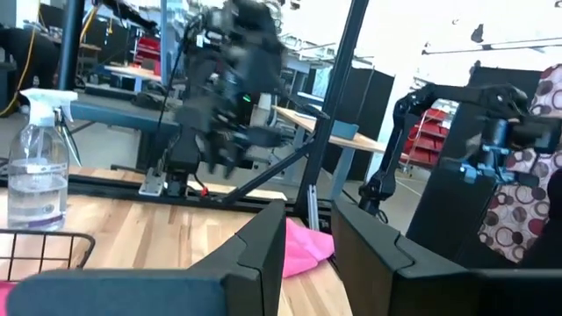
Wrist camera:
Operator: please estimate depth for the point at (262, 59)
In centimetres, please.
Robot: 36.8
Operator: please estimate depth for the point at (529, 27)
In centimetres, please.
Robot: 357.5
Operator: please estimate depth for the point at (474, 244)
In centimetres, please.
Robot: 219.1
